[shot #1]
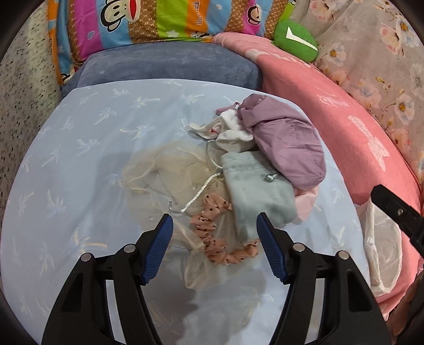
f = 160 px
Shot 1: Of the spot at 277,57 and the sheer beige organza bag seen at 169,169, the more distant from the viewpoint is the spot at 277,57.
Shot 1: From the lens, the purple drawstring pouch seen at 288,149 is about 17 cm away.
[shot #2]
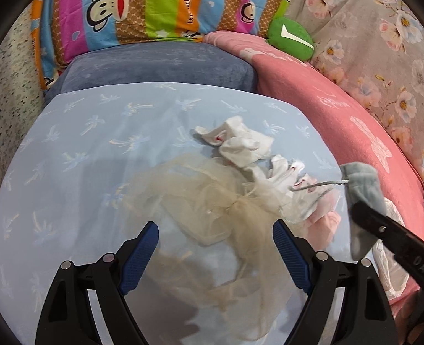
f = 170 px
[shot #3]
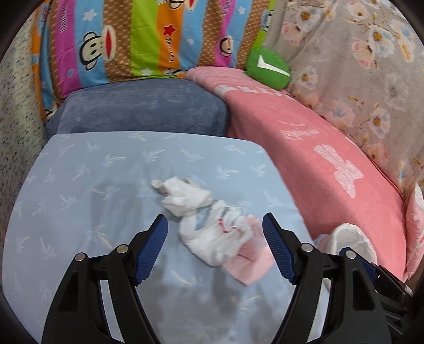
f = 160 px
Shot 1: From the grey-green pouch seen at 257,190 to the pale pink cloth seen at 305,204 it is 7 cm.
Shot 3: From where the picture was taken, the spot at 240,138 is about 66 cm away.
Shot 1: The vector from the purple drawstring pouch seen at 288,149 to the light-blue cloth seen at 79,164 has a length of 28 cm.
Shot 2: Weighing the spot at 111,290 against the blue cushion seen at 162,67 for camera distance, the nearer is the spot at 111,290.
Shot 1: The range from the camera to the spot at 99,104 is 25 cm.
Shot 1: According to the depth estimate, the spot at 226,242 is 15 cm from the camera.
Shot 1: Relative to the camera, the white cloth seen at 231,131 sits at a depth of 18 cm.
